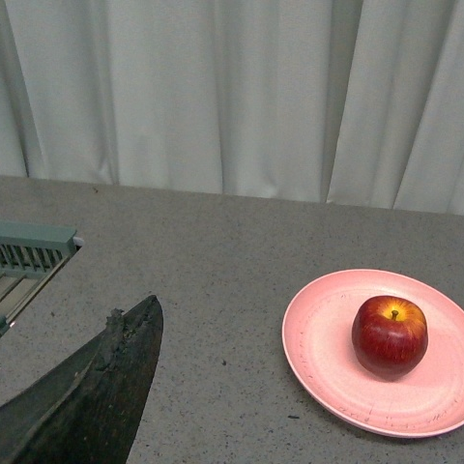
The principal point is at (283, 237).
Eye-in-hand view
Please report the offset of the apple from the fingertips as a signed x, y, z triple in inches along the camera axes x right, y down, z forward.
(3.7, 2.7, 10.8)
